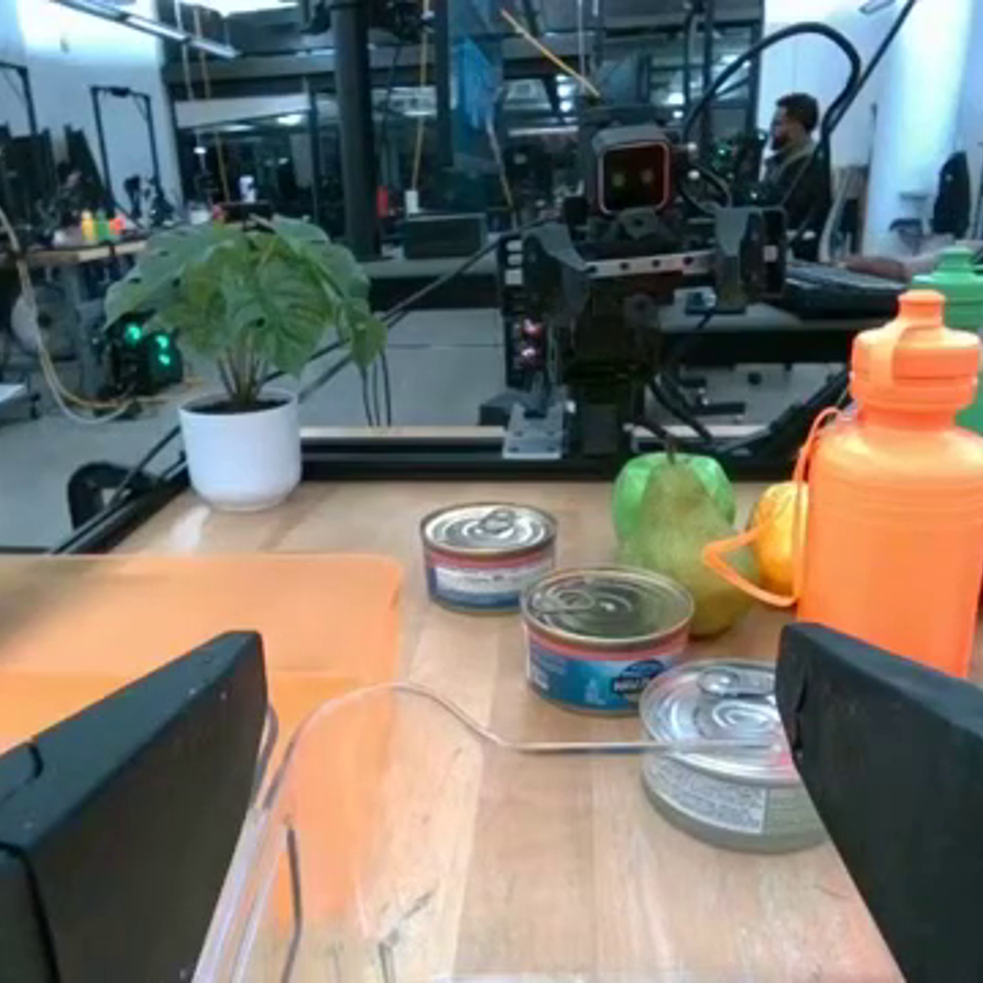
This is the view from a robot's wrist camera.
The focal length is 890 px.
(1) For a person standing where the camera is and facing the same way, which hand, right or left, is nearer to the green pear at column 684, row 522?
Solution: right
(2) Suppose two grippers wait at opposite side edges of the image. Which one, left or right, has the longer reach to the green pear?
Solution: left
